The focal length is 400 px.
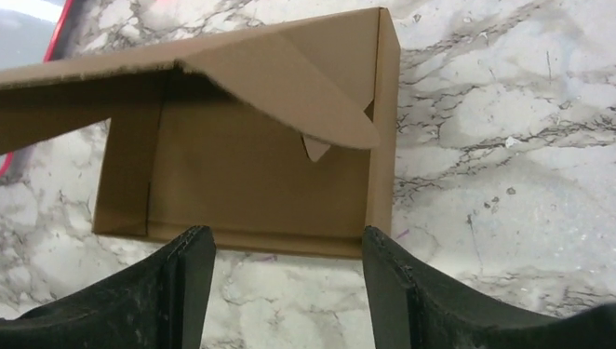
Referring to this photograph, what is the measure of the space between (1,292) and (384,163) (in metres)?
0.501

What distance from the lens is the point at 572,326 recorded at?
0.126 feet

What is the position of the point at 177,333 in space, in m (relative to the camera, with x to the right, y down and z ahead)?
(-0.034, 0.042, 0.103)

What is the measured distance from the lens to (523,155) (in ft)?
0.971

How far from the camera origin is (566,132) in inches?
11.35

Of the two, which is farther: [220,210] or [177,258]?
[220,210]

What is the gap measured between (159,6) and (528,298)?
1.578 ft

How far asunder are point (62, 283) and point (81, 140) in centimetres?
17.0

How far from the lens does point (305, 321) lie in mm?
331

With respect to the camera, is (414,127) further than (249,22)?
No

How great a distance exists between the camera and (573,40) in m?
0.299

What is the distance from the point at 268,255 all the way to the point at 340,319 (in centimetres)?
8.3

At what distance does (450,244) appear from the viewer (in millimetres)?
302

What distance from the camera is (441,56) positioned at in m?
0.335

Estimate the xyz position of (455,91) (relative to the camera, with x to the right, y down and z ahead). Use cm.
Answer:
(11.7, -6.6, 32.5)

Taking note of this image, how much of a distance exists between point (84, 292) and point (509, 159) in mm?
293

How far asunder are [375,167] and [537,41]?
0.540ft

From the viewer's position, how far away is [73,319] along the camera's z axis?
0.211 feet

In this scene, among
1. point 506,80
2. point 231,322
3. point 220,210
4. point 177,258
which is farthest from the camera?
point 220,210

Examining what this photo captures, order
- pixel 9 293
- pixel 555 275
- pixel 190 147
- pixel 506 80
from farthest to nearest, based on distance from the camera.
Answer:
pixel 9 293
pixel 190 147
pixel 506 80
pixel 555 275

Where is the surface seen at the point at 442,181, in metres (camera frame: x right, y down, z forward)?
(0.104, 0.005, 0.314)

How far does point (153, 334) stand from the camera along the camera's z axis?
0.088m

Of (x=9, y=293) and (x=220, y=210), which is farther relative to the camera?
(x=9, y=293)
